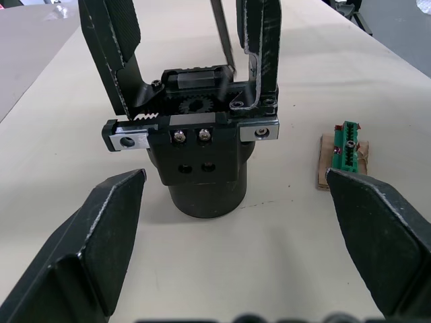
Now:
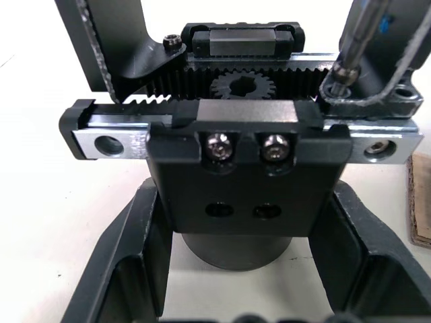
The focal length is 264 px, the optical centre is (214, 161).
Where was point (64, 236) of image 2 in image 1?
hidden
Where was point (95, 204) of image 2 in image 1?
hidden
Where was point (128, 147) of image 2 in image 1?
[137, 142]
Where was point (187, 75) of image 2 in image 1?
[166, 101]
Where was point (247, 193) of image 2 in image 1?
[199, 159]
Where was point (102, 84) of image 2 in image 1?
[119, 111]
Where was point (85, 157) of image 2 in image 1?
[114, 150]
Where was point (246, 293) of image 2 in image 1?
[214, 229]
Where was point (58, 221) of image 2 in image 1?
hidden
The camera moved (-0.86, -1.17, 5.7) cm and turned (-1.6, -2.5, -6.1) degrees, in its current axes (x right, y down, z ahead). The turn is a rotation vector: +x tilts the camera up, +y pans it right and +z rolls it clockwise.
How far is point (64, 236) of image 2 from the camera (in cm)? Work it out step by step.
Match in image 1: hidden, so can't triangulate
Depth ≈ 10.4 cm
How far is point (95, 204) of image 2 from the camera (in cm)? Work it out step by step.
Match in image 1: hidden, so can't triangulate
Depth ≈ 11.3 cm
